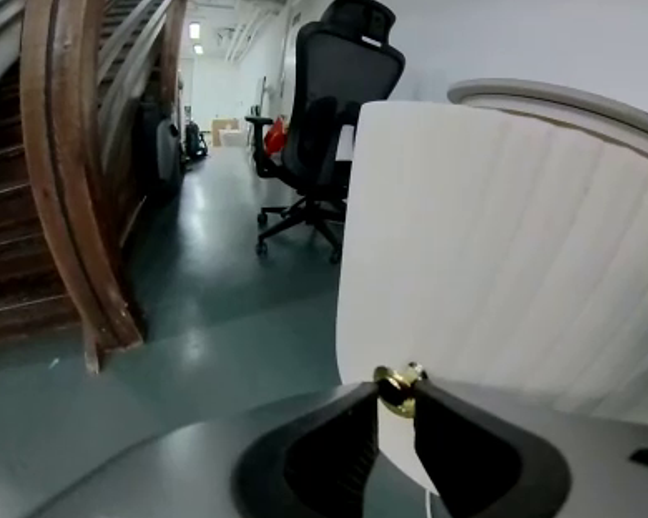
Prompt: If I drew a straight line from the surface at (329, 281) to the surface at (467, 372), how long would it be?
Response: 101.0 cm

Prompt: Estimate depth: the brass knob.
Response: 9.7 cm

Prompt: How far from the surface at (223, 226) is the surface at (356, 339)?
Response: 151.1 cm

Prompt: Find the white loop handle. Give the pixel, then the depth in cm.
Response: Not in view

